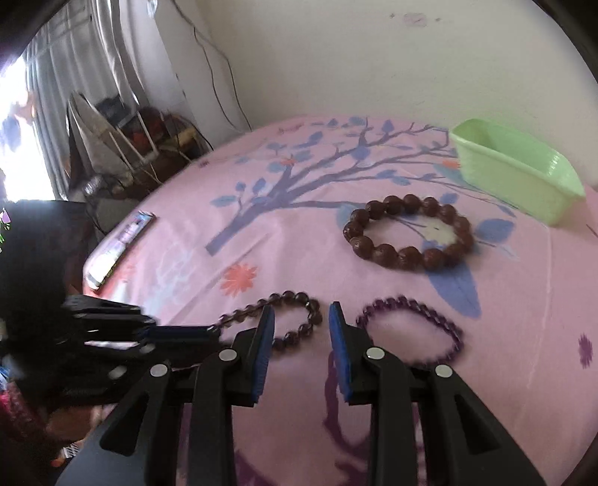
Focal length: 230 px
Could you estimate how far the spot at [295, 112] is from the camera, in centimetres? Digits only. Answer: 49.6
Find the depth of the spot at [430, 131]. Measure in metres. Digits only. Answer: 0.308
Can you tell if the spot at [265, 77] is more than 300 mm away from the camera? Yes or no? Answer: yes
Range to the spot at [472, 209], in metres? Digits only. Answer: 0.169
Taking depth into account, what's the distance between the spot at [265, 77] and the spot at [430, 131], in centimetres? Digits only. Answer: 41.8
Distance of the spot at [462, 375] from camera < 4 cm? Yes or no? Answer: no
